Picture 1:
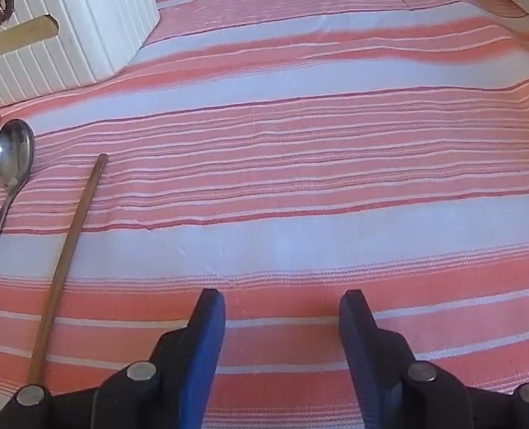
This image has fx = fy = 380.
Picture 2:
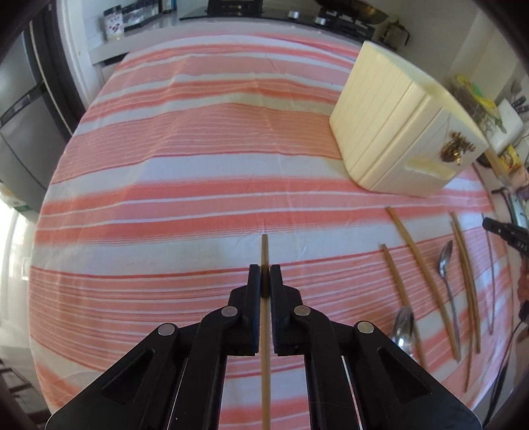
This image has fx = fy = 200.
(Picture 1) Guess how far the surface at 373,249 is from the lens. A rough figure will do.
139 mm
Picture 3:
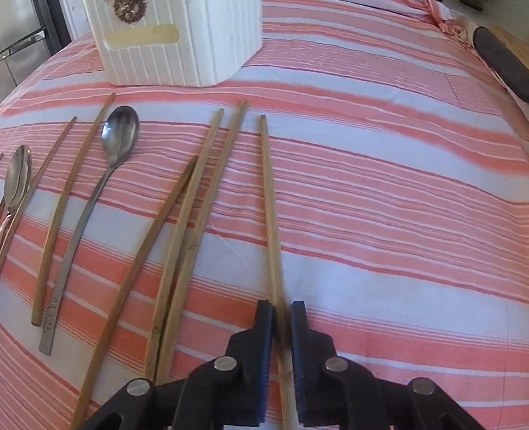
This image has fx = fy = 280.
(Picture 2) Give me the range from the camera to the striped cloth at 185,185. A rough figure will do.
167 mm
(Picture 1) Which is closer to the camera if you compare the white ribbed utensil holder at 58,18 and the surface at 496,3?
the white ribbed utensil holder at 58,18
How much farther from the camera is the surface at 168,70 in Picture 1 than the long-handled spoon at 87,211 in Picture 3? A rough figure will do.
84 mm
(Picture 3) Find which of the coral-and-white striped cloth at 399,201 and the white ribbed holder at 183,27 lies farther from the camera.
the white ribbed holder
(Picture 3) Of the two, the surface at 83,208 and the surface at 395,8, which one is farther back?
the surface at 395,8
